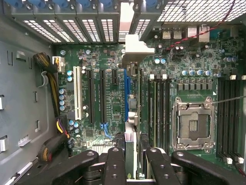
Q1. From the camera, how far is the empty CPU socket near (193,127)? I need it in cm. Use a full sentence.
A1. The depth at the empty CPU socket near (193,127) is 26.5 cm.

Q2. Let's figure out how wide the empty CPU socket near (193,127) is. I need it in cm. Use a full sentence.
A2. In reality, the empty CPU socket near (193,127) is 7.7 cm wide.

Q3. So how far away from us is the motherboard near (99,65) in this picture? I need it in cm. Use a full sentence.
A3. Seen from the camera, the motherboard near (99,65) lies at a depth of 25.3 cm.

